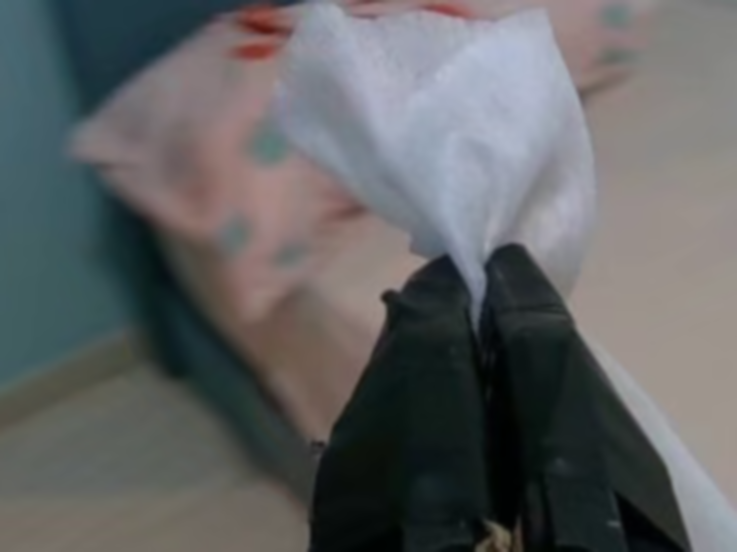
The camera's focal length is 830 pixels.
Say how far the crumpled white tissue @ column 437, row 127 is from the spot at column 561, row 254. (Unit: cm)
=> approximately 2.5 cm
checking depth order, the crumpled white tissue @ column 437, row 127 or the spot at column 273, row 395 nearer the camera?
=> the crumpled white tissue @ column 437, row 127
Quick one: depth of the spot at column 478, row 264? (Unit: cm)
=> approximately 9.7 cm
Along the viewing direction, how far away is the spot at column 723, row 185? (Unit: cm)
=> approximately 81.8 cm
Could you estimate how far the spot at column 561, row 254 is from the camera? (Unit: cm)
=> approximately 11.2 cm
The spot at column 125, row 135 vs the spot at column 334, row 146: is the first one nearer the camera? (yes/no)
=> no
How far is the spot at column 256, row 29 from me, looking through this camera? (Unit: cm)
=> approximately 87.9 cm
